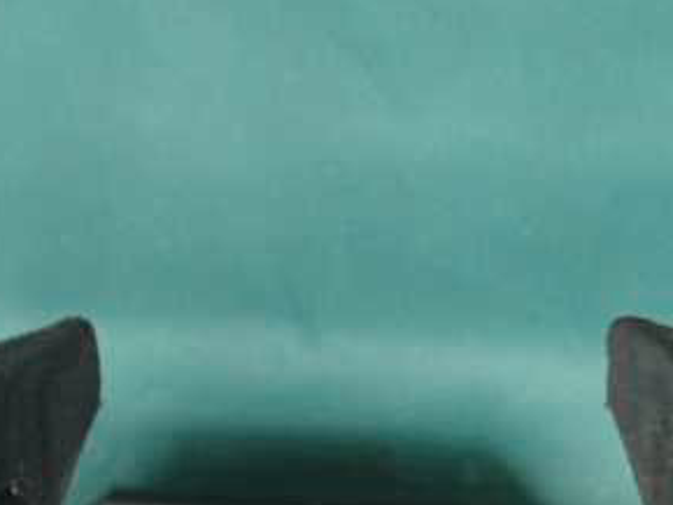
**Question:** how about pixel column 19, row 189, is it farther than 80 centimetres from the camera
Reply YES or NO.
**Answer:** NO

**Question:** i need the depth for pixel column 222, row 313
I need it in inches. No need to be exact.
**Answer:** Maybe 15 inches.

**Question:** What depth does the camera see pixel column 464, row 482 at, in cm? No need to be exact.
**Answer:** Around 38 centimetres.

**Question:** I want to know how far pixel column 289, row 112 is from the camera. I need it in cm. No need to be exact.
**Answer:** I'd estimate 35 centimetres.

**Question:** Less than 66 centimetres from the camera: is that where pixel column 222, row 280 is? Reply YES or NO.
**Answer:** YES

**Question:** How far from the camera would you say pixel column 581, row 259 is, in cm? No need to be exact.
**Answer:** I'd say 37 centimetres.

